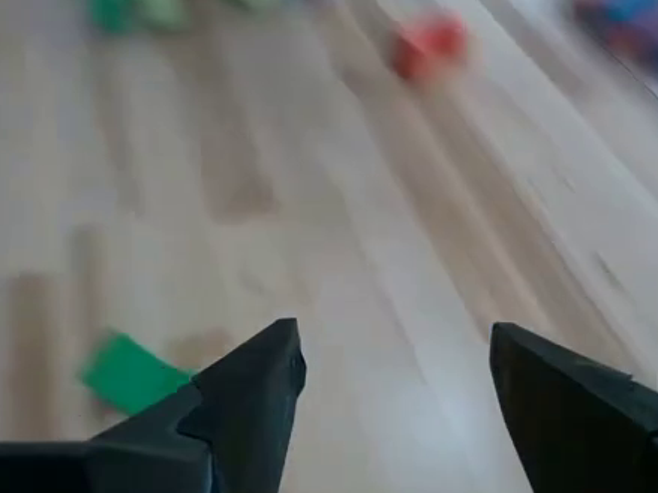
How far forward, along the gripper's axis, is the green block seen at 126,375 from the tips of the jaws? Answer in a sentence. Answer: Ignoring sideways offset, the green block seen at 126,375 is ahead of the fingertips along the gripper's pointing direction by 12.5 centimetres.
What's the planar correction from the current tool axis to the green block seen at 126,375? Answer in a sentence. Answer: In the end effector's frame, pointing the fingers straight at the green block seen at 126,375 calls for a shift of 13.4 centimetres left and 9.7 centimetres down.
